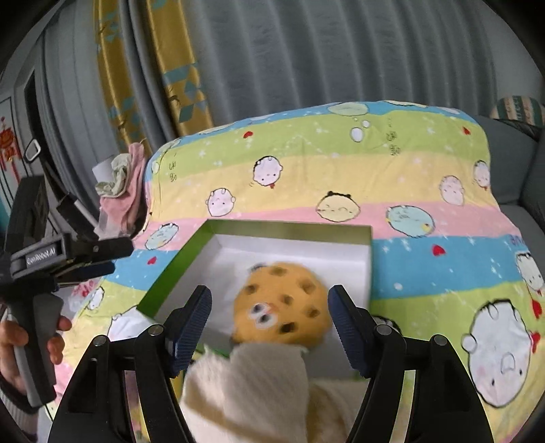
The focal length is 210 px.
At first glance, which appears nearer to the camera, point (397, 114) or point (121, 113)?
point (397, 114)

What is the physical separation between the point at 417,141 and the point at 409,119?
2.30 inches

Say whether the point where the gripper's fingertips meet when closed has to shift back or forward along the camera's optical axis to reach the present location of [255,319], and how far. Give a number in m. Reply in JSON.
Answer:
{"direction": "forward", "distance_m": 0.096}

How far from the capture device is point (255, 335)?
0.690 ft

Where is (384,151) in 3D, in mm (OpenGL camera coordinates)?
(253, 182, -391)

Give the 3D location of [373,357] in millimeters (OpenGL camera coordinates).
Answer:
(39, -47, -62)

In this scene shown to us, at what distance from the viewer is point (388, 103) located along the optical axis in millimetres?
414

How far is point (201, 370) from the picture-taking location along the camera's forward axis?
0.400 feet

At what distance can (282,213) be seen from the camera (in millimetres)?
455

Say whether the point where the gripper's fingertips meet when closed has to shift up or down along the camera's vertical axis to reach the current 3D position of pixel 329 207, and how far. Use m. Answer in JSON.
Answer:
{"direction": "up", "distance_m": 0.091}

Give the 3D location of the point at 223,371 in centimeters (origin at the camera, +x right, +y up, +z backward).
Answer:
(-3.1, -9.2, -11.5)

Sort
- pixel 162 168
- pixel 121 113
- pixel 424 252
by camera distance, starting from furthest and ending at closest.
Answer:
pixel 121 113
pixel 162 168
pixel 424 252

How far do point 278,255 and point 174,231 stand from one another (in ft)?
1.001

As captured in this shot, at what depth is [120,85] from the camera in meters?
0.678

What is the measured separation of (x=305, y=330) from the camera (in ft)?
0.679

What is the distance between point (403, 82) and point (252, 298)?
0.967 metres

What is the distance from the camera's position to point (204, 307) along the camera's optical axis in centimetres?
9.9

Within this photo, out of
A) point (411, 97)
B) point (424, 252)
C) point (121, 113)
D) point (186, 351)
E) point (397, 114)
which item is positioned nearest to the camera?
point (186, 351)

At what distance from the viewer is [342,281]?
0.921 ft

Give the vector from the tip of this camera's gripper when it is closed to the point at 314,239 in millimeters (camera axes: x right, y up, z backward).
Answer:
(63, 28, -170)

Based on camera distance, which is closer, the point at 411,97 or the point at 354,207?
the point at 354,207

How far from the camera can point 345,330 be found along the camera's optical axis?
86 mm

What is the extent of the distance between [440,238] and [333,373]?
0.285 metres

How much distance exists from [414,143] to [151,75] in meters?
1.057

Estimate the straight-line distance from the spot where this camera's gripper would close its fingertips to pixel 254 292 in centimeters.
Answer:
14.1

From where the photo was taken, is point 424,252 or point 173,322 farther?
point 424,252

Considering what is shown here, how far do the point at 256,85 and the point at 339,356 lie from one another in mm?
901
